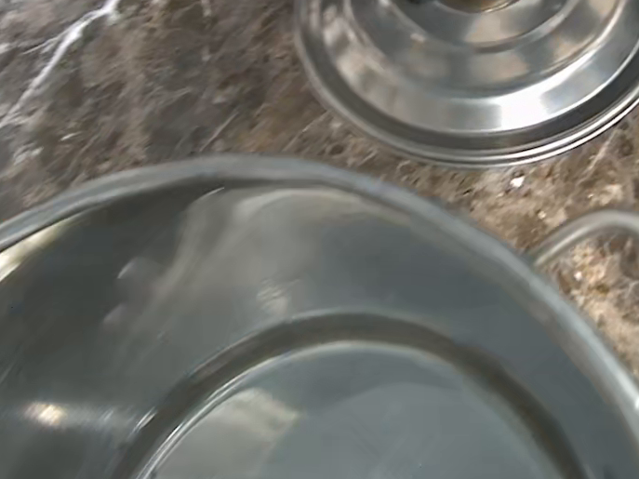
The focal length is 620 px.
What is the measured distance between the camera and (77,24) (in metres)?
0.496

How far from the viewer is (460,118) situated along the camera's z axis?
366 millimetres

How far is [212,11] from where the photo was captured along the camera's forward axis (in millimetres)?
465

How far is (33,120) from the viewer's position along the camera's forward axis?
0.470 metres

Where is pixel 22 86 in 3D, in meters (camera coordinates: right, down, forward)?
(-0.200, -0.103, 0.485)

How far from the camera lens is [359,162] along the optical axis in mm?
383

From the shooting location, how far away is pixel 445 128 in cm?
36.9

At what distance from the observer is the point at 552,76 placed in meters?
0.354

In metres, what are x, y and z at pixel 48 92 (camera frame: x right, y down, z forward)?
(-0.180, -0.098, 0.476)

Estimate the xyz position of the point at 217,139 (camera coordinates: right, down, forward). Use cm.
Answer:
(-6.1, -6.2, 42.1)

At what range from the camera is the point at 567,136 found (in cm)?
34.4

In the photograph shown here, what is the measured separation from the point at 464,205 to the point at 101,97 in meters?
0.263

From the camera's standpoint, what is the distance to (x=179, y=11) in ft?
1.555
